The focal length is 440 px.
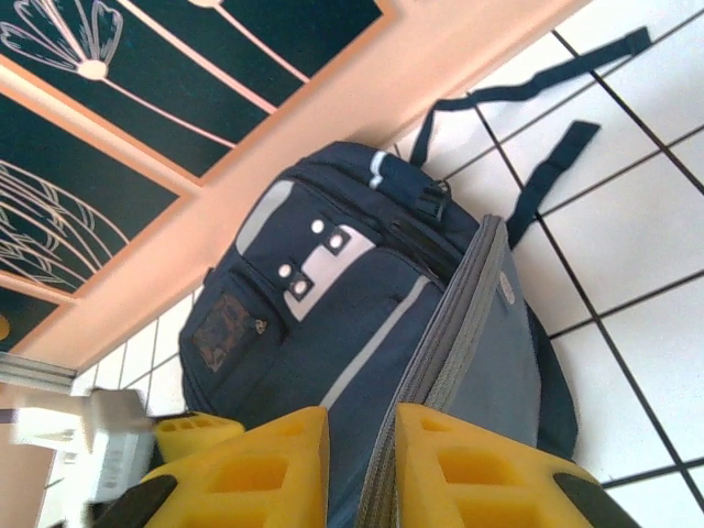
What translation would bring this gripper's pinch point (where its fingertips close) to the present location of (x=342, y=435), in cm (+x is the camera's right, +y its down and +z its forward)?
(-0.9, 8.6, 22.1)

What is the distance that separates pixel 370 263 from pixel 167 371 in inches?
16.56

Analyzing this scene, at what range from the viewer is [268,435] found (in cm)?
7.6

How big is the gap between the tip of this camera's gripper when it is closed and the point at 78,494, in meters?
0.186

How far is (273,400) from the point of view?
1.287ft

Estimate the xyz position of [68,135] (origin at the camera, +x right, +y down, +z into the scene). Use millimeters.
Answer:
(-332, -156, 504)

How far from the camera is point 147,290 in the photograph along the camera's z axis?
74.1 centimetres

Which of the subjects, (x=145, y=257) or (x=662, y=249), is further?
(x=145, y=257)

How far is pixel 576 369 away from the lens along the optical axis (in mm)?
303

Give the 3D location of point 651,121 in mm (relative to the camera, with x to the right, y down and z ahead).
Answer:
(238, -116, 340)

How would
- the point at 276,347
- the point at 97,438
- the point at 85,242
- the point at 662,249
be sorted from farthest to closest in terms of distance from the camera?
the point at 85,242
the point at 276,347
the point at 662,249
the point at 97,438

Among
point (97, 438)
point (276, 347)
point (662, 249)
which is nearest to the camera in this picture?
point (97, 438)

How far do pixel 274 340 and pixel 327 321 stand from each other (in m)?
0.073

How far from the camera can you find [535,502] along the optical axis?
2.22 inches

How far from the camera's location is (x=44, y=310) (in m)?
0.750

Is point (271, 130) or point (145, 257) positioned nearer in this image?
point (271, 130)

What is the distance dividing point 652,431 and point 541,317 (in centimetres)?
10.1

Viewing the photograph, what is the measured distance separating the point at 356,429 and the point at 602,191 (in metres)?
0.265

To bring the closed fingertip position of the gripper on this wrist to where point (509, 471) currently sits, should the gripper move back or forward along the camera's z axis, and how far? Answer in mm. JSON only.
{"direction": "back", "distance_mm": 28}

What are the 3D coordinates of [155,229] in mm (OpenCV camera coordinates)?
(-288, -58, 636)

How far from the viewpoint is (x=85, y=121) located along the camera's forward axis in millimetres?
493

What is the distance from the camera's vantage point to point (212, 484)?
6.2cm

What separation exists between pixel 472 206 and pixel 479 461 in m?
0.372

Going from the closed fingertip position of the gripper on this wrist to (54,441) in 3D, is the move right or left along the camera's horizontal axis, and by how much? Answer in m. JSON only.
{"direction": "left", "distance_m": 0.150}

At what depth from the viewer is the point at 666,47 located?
0.358m

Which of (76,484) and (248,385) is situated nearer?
(76,484)

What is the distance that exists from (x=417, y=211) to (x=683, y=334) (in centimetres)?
22.1
